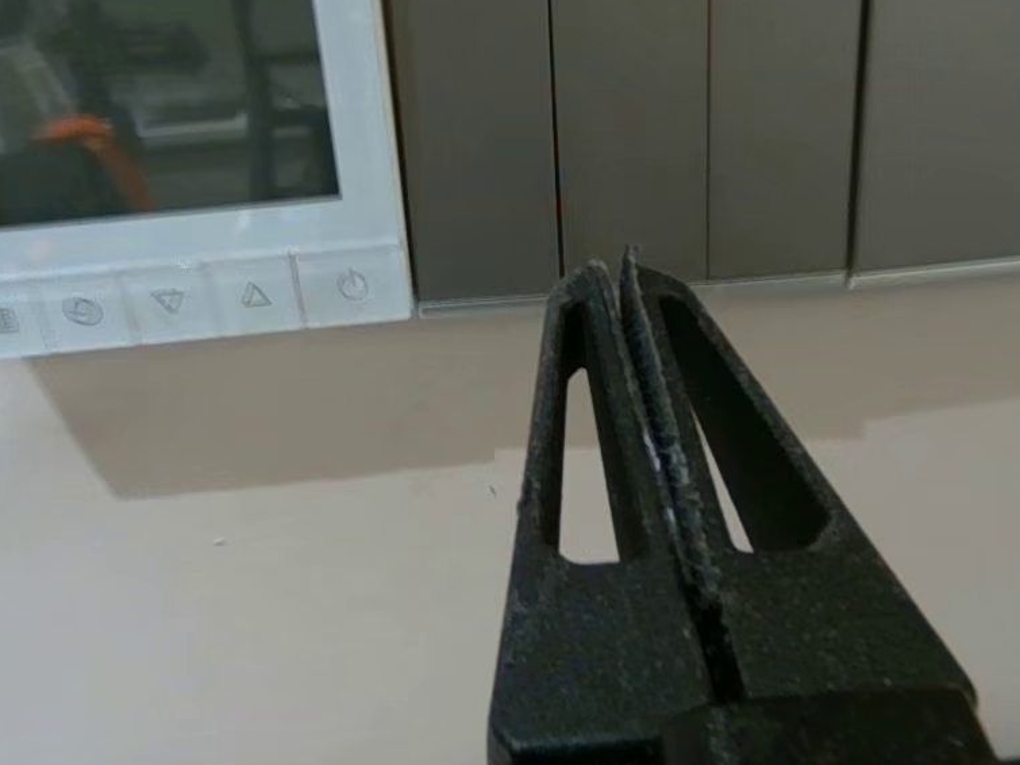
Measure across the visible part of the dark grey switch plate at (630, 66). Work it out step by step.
Actual size ≈ 2.7 cm
Endpoints: (554, 66), (707, 66)
Size in the image = 707 - 554 = 153 px
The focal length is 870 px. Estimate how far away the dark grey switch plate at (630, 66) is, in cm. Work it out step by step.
Depth = focal length · actual size / size in the image = 870 · 2.7 / 153 = 15.4 cm
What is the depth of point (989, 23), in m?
0.152
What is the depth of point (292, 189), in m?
0.150
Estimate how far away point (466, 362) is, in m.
0.183
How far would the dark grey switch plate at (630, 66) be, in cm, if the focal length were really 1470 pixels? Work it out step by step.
Depth = focal length · actual size / size in the image = 1470 · 2.7 / 153 = 25.9 cm
